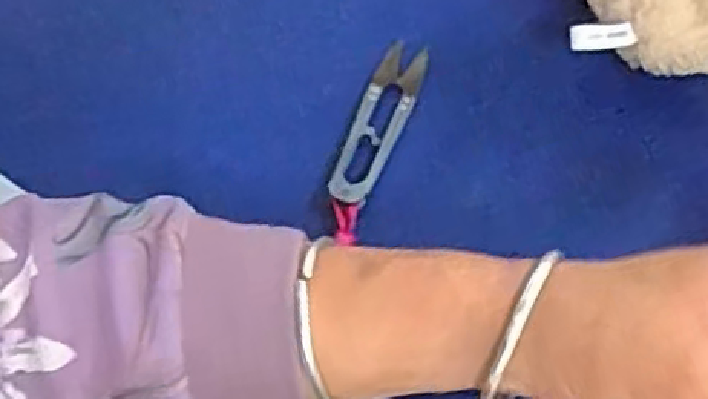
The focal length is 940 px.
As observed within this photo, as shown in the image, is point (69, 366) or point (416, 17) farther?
point (416, 17)

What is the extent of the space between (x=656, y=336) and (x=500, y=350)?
0.054m

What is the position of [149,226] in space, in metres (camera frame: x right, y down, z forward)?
(-0.077, 0.010, 0.356)

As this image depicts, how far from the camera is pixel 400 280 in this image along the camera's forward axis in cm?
33.1

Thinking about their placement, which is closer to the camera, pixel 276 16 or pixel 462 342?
pixel 462 342

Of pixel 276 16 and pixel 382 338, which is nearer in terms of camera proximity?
pixel 382 338

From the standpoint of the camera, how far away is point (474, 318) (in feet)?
1.052

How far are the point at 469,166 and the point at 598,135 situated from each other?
0.208 feet

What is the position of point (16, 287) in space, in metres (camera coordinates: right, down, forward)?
(-0.120, 0.031, 0.339)

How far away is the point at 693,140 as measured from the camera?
0.436 m

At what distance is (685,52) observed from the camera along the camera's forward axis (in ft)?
1.389

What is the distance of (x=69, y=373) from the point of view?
33.5 cm

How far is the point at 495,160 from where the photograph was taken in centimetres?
44.2

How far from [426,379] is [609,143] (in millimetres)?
170

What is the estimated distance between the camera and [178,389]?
330 mm

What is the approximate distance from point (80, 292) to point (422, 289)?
12.2 cm

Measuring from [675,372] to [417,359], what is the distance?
0.293ft

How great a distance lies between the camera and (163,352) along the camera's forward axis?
0.326 m

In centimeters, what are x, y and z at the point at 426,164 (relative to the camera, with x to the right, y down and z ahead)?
(3.4, -1.6, 43.9)

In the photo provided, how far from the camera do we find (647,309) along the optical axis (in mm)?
290
